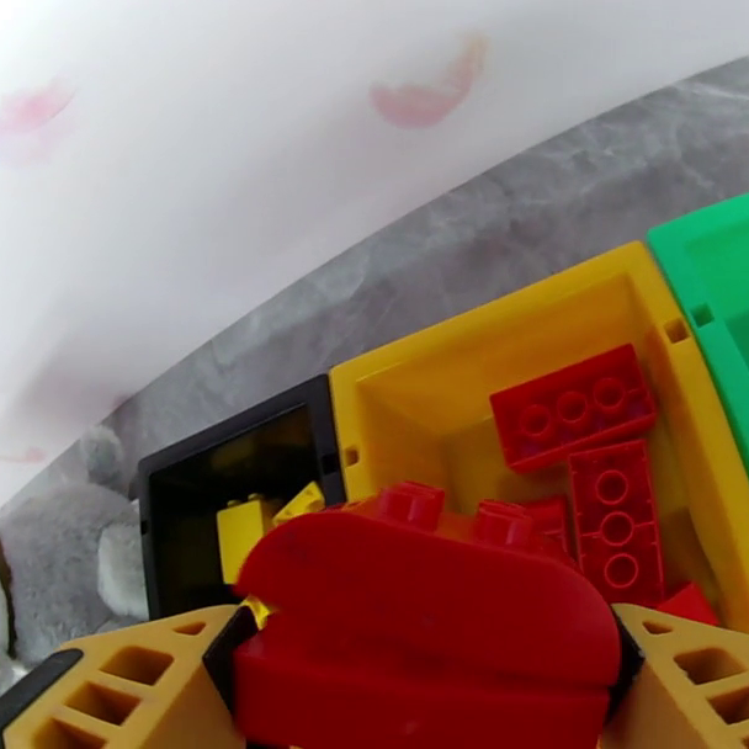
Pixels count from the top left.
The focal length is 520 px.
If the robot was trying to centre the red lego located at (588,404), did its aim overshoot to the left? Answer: Yes.
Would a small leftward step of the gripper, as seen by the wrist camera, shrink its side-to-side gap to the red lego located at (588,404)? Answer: No.
